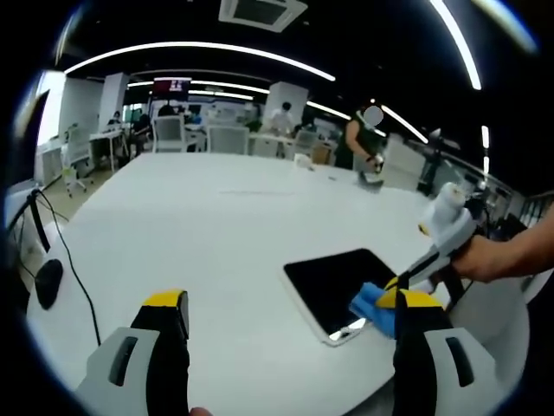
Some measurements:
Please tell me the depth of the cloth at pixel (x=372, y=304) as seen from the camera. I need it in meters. 0.235 m
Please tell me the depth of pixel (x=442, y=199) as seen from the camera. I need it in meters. 0.156 m
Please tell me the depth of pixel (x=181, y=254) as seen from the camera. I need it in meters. 0.273 m
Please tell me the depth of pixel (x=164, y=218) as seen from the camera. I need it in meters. 0.347 m
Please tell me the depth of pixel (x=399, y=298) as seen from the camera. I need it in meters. 0.087 m
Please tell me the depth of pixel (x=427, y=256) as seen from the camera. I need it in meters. 0.215 m
